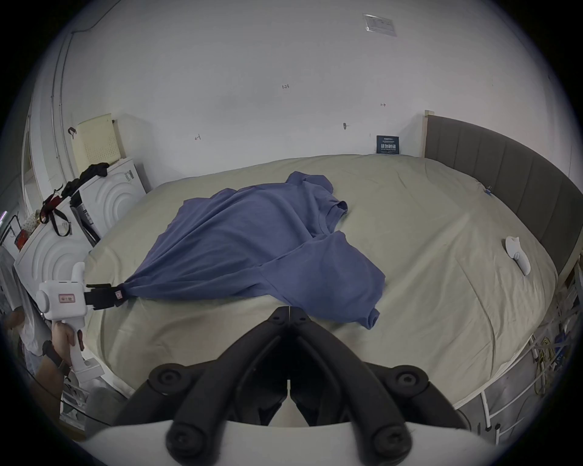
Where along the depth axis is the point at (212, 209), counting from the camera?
Around 522 millimeters.
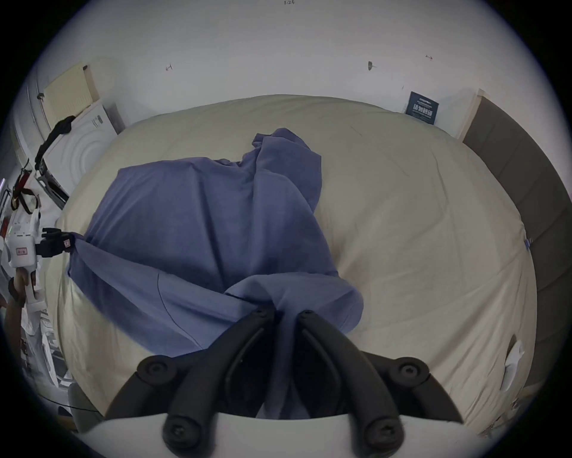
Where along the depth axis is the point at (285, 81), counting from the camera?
Around 568 millimeters.
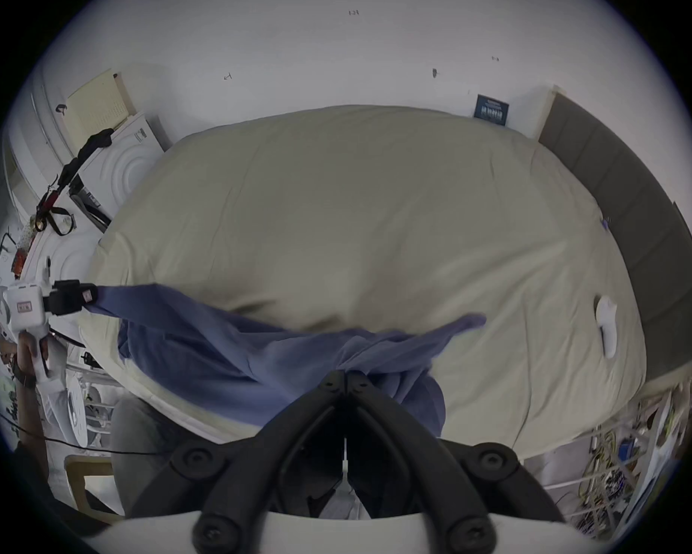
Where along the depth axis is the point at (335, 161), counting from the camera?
Around 487 millimeters.
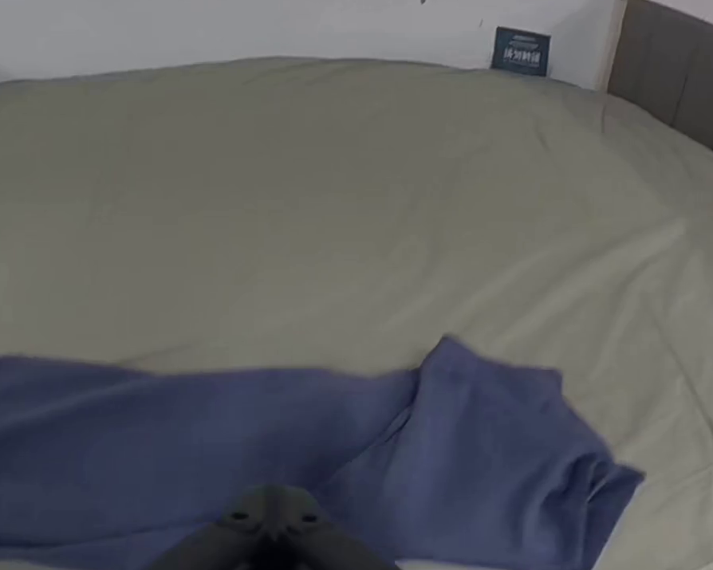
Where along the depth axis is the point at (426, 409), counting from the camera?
Around 249 millimeters.
